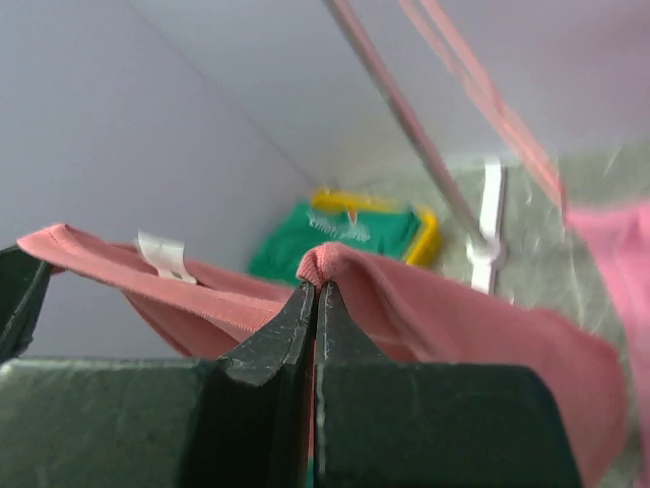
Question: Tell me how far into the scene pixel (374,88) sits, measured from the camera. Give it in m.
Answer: about 0.738 meters

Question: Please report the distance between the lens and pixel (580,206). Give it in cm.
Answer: about 61.5 centimeters

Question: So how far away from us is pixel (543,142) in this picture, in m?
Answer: about 0.694 meters

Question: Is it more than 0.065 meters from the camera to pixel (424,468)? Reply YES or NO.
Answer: NO

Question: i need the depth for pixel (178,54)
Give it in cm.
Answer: about 82.1 centimeters

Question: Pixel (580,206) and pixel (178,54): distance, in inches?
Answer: about 31.8 inches

